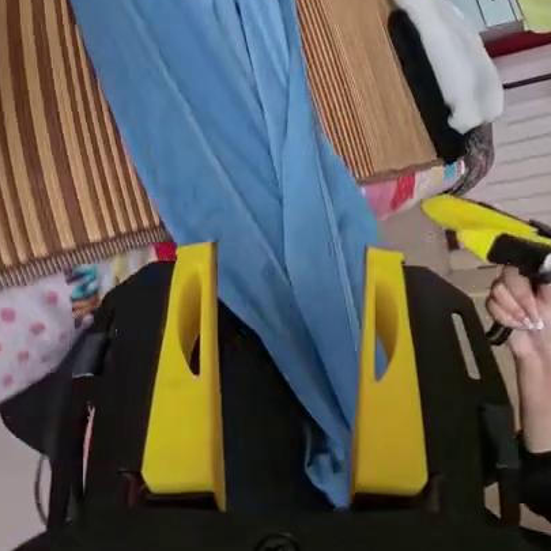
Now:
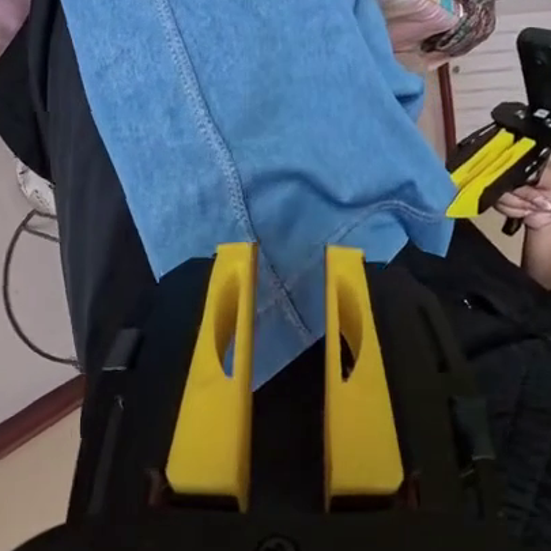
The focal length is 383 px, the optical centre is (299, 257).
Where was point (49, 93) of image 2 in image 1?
hidden
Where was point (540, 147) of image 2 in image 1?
moved
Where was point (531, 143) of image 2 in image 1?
moved
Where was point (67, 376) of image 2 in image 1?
out of view
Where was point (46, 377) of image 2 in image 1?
out of view
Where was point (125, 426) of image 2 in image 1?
on the gripper
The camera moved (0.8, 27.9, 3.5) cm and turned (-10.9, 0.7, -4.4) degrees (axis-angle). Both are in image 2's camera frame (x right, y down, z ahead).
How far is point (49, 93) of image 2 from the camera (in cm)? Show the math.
Match in image 1: hidden, so can't triangulate
Depth by eye ≈ 22.8 cm
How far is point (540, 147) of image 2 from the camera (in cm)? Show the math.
Match in image 1: it moved, so can't triangulate
Depth by eye ≈ 27.8 cm
